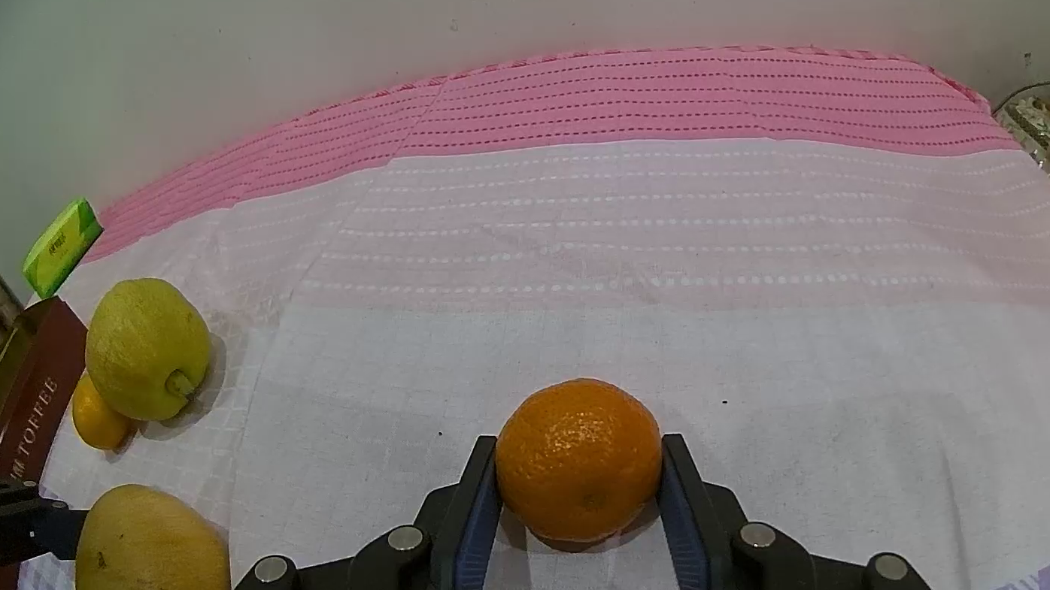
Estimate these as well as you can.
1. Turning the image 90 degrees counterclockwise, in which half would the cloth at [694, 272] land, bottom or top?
top
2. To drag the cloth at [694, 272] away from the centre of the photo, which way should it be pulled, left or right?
right
